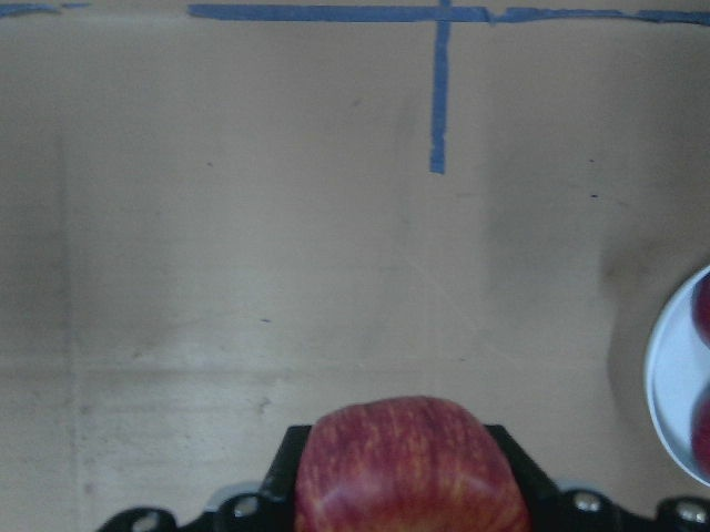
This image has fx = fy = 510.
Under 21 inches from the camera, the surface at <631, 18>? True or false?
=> True
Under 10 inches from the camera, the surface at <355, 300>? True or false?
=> False
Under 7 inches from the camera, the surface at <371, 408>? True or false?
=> True
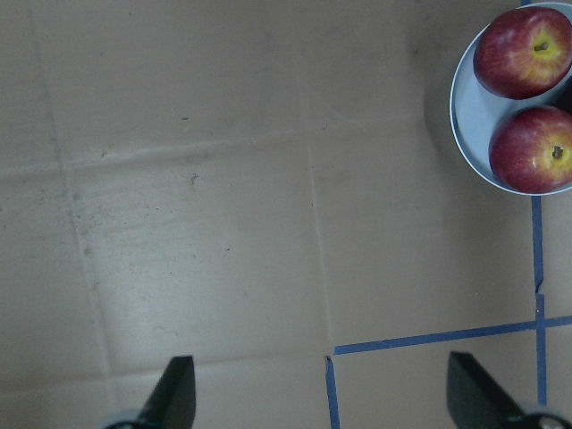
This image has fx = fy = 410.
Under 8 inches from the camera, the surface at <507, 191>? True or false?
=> False
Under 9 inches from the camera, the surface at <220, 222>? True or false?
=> False
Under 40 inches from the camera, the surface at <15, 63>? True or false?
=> True
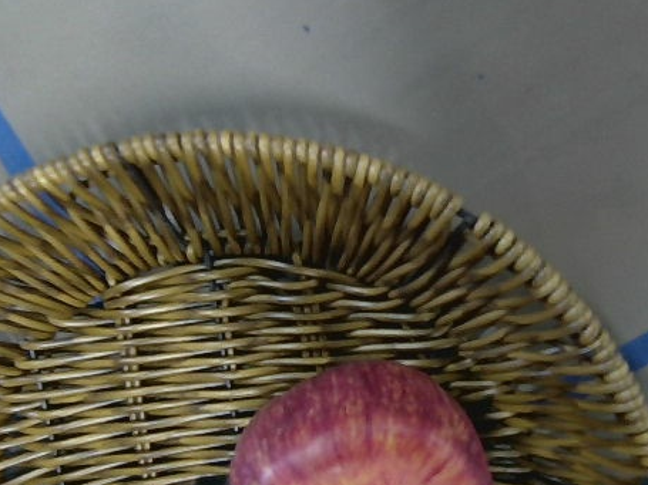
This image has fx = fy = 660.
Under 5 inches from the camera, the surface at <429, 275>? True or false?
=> False
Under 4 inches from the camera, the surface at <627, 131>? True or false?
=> False
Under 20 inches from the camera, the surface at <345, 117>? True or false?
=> True
